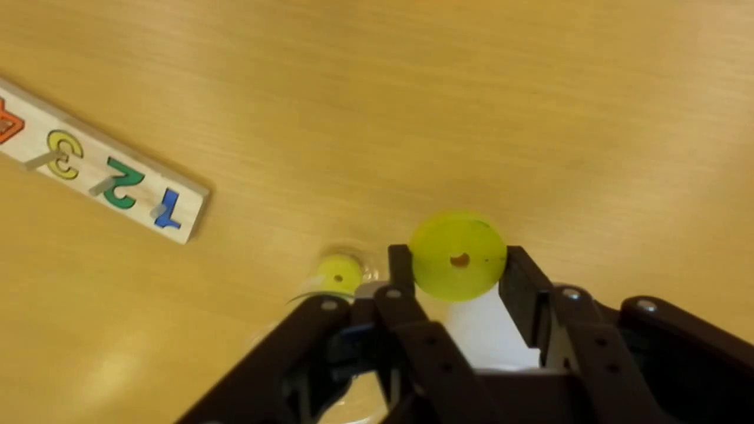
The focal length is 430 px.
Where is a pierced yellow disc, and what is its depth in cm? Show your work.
Position in the image: (459, 251)
Edges: (452, 212), (465, 299)
Size in the image = sqrt((465 - 452)^2 + (299 - 212)^2) = 88 px
True size ≈ 3.4 cm
Depth = focal length * true size / size in the image = 430 * 3.4 / 88 = 16.6 cm
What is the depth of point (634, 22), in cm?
24.0
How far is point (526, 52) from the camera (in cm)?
25.5
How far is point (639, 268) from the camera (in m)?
0.32
